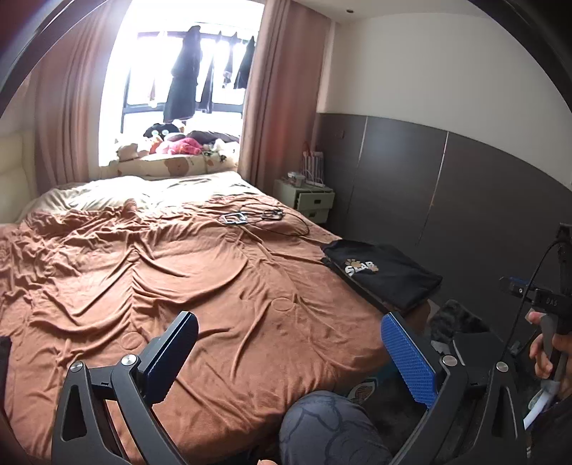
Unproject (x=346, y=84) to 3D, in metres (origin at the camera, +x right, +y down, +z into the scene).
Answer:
(0.528, -1.443, 1.501)

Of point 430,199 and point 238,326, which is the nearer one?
point 238,326

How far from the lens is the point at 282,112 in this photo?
5.256ft

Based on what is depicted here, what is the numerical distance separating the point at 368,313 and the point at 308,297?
171 mm

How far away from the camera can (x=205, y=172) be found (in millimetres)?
1621

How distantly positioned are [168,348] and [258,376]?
0.335 meters

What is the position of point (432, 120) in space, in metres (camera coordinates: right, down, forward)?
(0.968, -0.854, 1.054)

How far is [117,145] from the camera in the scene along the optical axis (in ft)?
3.882

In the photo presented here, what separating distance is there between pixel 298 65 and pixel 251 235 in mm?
1621

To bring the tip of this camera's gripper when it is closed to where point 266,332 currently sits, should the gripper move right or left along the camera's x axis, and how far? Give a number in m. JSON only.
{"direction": "left", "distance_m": 0.045}

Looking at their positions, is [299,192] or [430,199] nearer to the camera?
[430,199]

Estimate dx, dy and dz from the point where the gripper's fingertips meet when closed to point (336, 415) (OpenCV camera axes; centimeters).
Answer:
(7.2, 20.6, 11.8)

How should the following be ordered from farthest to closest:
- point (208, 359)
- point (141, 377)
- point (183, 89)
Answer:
1. point (183, 89)
2. point (208, 359)
3. point (141, 377)

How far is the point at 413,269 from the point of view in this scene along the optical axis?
63.7cm

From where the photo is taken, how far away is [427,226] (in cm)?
126.9

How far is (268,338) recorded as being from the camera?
446 millimetres

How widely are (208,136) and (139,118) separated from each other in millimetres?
955

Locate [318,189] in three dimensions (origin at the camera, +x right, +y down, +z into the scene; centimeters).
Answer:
(26.4, -49.2, 180.4)

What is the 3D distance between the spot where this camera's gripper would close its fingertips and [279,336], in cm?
36.0

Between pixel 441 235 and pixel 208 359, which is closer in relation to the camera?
pixel 208 359

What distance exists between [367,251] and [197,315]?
0.576 meters

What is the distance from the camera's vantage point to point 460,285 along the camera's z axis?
1110 mm

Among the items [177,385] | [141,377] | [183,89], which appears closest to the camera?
[141,377]

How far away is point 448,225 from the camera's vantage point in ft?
3.737

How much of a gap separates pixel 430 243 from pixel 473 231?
326 mm

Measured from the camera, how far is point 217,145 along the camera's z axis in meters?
1.611

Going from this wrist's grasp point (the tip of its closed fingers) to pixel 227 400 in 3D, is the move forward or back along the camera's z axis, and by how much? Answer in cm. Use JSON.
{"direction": "forward", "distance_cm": 17.1}
